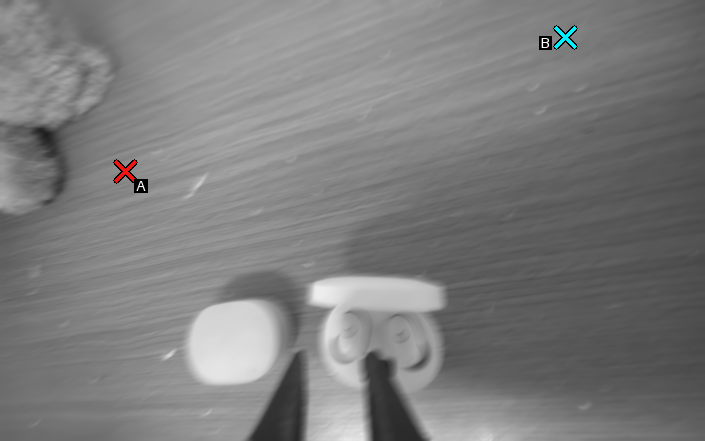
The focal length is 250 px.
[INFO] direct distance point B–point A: 33.7 cm
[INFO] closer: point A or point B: point B
